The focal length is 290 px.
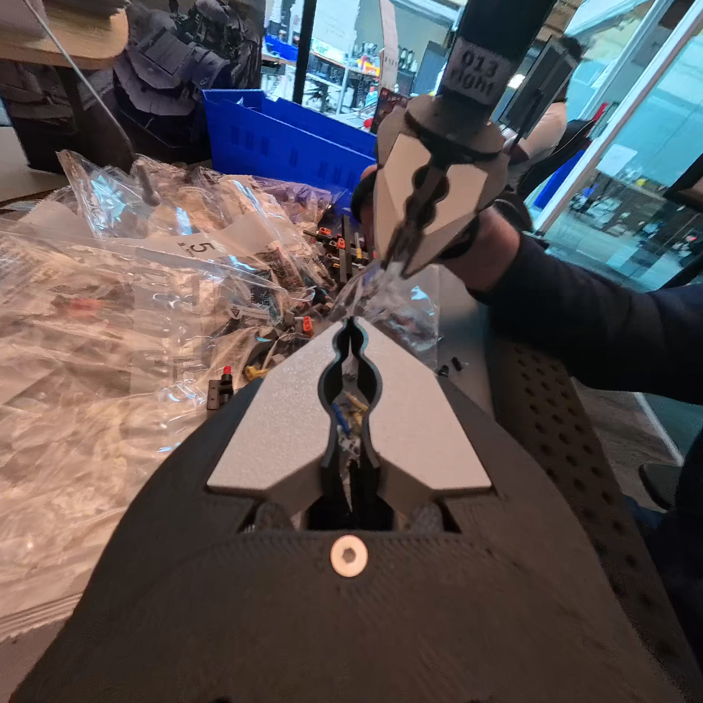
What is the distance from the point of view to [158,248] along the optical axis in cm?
25.8

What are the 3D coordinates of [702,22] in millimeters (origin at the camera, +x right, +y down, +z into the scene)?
(2943, -2759, 2476)

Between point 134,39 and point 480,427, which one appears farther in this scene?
point 134,39

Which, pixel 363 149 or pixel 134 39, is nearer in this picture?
pixel 134 39

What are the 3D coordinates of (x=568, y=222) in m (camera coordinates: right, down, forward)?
(2.875, -1.718, 3.915)

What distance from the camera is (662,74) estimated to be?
273.5 centimetres

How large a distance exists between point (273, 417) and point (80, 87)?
1.461 feet

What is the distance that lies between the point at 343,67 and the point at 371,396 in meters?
6.164

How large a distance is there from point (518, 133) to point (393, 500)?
1.933 meters

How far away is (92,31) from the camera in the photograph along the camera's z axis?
16.4cm

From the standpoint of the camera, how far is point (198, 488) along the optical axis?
0.208 feet

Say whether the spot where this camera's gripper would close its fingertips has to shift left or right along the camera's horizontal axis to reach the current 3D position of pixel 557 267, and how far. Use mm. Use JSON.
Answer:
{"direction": "right", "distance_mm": 212}

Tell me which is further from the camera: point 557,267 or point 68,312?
point 557,267

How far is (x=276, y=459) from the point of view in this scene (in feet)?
0.228

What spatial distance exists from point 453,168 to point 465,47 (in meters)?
0.075

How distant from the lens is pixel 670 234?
3.465 meters

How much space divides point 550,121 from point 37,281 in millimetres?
2169

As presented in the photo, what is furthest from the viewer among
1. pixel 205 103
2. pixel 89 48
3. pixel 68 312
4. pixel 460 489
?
pixel 205 103

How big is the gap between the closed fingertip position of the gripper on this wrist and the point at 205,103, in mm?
478

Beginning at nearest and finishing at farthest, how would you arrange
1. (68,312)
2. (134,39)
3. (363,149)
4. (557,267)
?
1. (68,312)
2. (557,267)
3. (134,39)
4. (363,149)

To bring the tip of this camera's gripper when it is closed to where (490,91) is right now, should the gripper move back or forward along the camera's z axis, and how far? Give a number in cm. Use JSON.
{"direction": "forward", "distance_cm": 5.0}

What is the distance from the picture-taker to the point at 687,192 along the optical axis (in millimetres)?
520

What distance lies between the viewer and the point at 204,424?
0.257 feet

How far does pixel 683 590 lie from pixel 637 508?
0.206 metres

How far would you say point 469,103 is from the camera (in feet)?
0.702

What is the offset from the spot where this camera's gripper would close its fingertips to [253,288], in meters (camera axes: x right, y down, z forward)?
(-0.087, -0.040, 0.108)

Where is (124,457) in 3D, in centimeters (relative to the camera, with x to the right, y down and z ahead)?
(-12.7, 6.0, 16.5)
